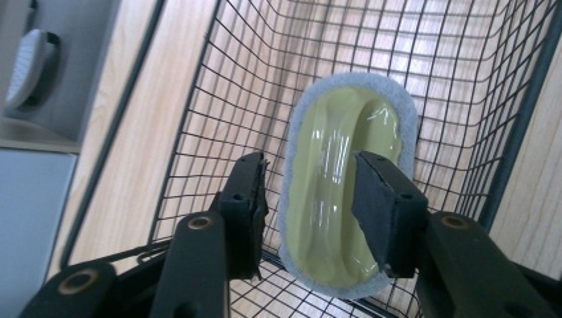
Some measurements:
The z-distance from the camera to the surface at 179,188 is 258 mm.
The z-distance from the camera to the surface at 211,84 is 252 mm.
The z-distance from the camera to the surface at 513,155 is 91 mm.
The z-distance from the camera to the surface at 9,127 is 1204 mm.
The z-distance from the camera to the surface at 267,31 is 231 mm.
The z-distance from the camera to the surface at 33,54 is 1360 mm.
